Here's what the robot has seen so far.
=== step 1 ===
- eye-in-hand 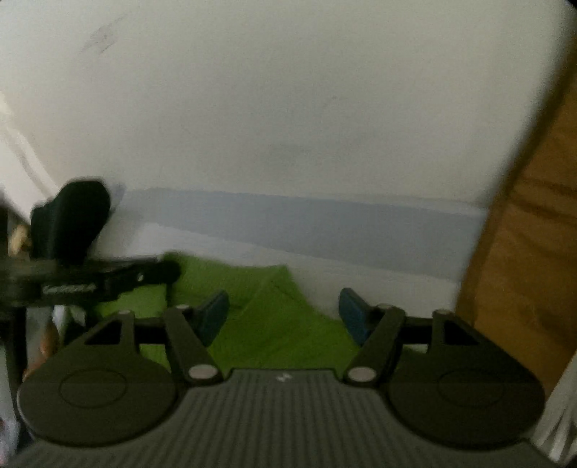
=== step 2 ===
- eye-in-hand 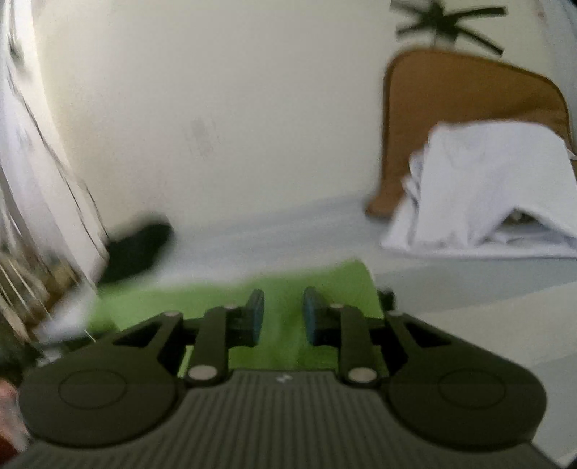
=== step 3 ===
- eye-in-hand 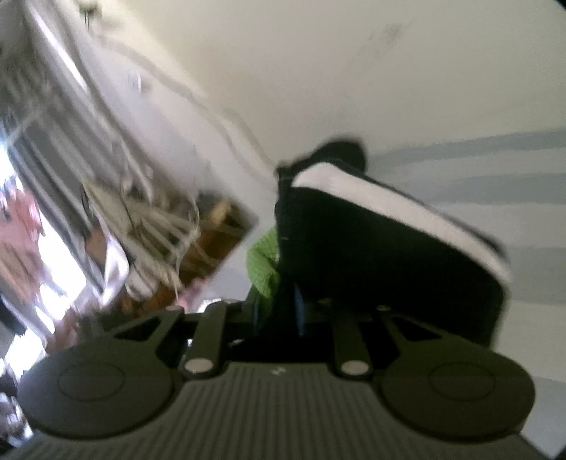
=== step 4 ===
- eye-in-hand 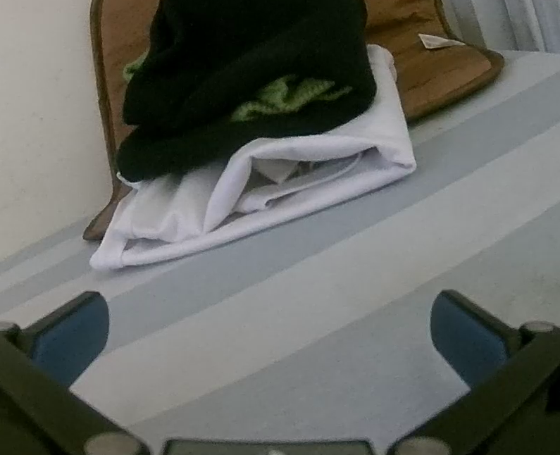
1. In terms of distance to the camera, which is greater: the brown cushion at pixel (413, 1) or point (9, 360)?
The brown cushion at pixel (413, 1).
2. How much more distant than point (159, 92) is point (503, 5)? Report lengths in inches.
6.1 in.
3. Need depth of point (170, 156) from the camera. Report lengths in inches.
11.2 in.
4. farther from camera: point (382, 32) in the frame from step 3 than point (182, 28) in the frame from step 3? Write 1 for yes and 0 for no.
0
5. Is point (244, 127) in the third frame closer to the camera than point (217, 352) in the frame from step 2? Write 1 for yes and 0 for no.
0
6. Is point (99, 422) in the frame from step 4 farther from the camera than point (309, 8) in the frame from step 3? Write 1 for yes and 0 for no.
0
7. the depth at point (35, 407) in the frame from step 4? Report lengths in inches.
2.6 in.
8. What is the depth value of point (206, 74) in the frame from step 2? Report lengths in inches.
16.4 in.
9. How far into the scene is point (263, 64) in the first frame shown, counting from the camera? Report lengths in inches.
5.6 in.
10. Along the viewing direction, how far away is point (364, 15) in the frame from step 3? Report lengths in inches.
11.2 in.
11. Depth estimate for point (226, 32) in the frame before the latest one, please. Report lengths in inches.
16.9 in.
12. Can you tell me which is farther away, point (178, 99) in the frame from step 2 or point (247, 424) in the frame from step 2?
Point (178, 99) in the frame from step 2.
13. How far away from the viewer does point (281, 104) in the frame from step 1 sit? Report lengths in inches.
6.4 in.
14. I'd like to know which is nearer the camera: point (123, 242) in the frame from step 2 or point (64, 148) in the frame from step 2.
Point (123, 242) in the frame from step 2.
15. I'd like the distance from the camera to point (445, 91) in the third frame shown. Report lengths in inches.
11.5 in.
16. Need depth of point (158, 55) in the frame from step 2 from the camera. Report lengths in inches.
16.3 in.
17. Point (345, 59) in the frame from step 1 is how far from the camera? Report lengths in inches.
4.5 in.
